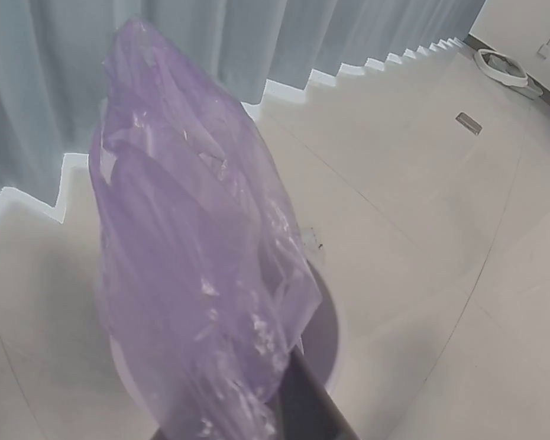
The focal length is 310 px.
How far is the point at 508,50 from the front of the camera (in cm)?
181.6

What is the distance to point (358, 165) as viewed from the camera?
832 millimetres

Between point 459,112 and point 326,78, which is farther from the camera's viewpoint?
point 459,112

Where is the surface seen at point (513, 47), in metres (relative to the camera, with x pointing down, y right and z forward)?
(-1.222, 1.866, 1.777)

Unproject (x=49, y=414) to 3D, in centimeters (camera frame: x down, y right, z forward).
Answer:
(30.9, -32.5, 35.8)

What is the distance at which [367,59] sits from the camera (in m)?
1.13

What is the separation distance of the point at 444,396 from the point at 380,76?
1.17m

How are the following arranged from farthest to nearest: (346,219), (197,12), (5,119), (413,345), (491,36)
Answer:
(491,36) > (346,219) > (413,345) > (197,12) > (5,119)

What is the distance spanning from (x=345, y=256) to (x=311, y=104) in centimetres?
53.6

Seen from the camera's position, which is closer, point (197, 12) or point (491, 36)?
point (197, 12)

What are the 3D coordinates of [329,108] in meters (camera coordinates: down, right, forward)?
(-0.360, 0.184, 0.958)

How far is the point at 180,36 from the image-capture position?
52.4 centimetres

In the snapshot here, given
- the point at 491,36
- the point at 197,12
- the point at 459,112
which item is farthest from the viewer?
the point at 491,36

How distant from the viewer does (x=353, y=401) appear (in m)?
0.50

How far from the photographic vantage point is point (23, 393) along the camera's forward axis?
0.36 m

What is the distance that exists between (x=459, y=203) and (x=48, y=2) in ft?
3.57

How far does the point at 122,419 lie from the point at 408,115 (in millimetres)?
1204

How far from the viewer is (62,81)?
440 mm

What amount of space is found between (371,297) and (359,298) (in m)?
0.03

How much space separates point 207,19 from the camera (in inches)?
19.57

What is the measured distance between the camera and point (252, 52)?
26.81 inches

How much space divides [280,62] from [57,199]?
2.335ft

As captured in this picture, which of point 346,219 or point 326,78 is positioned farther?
point 326,78
